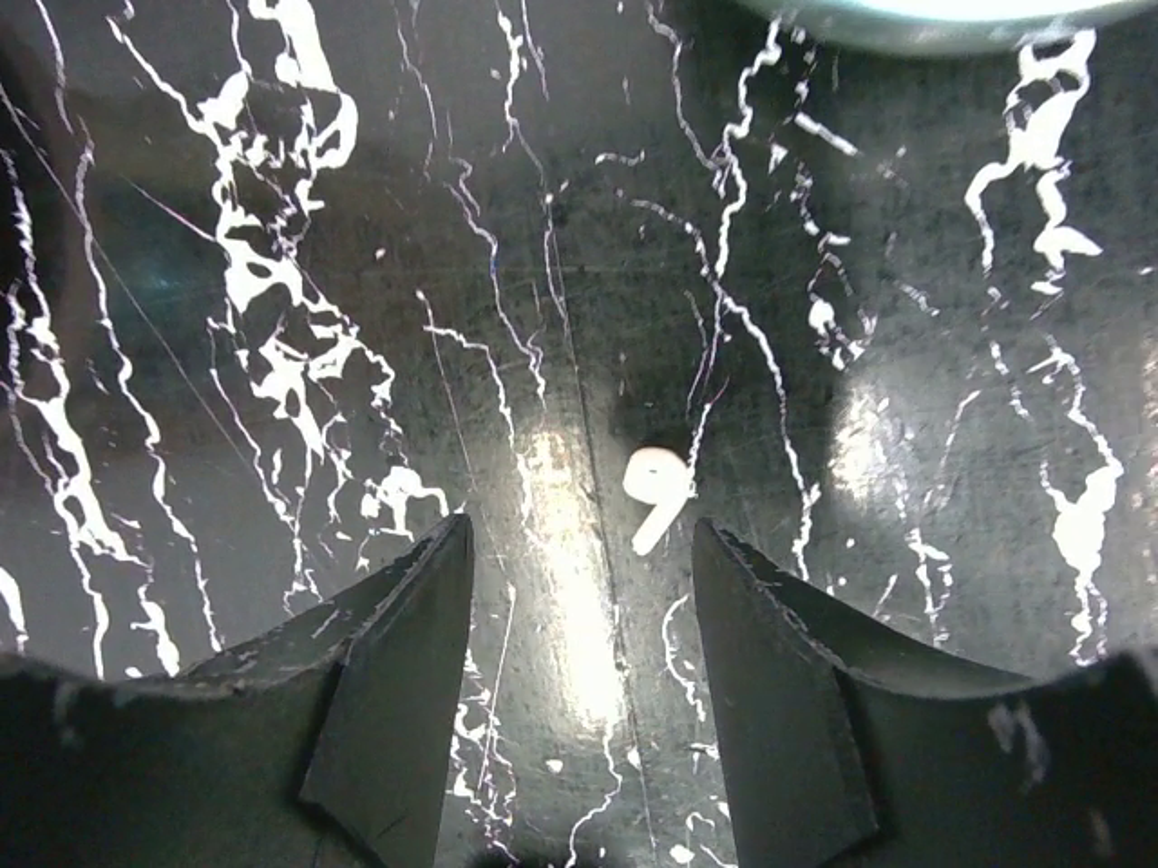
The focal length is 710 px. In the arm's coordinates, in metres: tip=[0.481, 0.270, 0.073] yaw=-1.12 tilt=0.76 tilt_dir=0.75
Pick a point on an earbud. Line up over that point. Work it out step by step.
Earbud: pixel (657, 478)
Where the gripper would land: (630, 484)
Gap right in the image ≈ 0.008 m
Gap up in the image ≈ 0.002 m
Image right, in the arm's axes = (cos(yaw), sin(yaw)) = (cos(-1.12), sin(-1.12)) = (0.436, -0.900)
Image up, in the arm's axes = (-sin(yaw), cos(yaw)) = (0.900, 0.436)
Move = gap right × image right + gap up × image up = 0.008 × (0.436, -0.900) + 0.002 × (0.900, 0.436) = (0.005, -0.006) m
New position = tip + move = (0.481, 0.270) + (0.005, -0.006) = (0.486, 0.264) m
Distance to move = √(0.005² + (-0.006)²) = 0.008 m
Lined up to begin with (within 0.02 m)? 0.008 < 0.02, so yes
